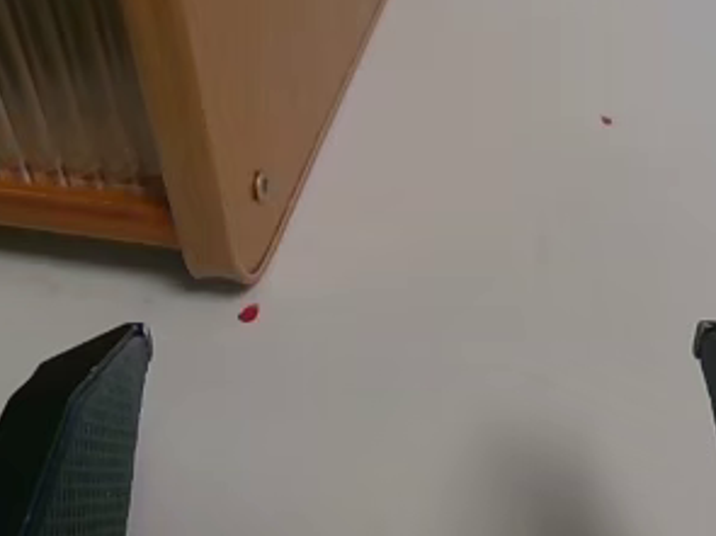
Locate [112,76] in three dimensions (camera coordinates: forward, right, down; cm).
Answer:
(15.4, -3.9, -3.1)

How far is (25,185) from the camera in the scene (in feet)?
0.576

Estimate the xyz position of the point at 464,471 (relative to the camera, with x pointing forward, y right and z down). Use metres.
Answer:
(0.151, 0.017, 0.032)

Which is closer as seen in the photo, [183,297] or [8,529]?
[8,529]

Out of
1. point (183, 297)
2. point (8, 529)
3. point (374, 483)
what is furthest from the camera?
point (183, 297)

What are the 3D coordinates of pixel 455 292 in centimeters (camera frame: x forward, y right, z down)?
(17.7, 1.8, 0.5)

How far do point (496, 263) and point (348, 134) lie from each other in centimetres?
4.9

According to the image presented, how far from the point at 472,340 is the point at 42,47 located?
0.285 feet

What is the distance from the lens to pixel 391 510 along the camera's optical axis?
0.483ft

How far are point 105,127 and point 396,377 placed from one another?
2.57 inches

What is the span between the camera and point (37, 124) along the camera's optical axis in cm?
16.6

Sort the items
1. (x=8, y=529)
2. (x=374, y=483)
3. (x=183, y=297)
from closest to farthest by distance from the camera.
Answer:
(x=8, y=529), (x=374, y=483), (x=183, y=297)

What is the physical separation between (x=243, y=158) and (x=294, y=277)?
29 millimetres

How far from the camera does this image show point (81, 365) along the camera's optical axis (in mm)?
92

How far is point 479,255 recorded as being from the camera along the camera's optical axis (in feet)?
0.601

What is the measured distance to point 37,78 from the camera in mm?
158

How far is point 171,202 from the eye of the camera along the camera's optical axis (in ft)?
0.523

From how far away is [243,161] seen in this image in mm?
162

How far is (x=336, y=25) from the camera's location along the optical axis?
0.206 meters

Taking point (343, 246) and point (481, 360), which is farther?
point (343, 246)
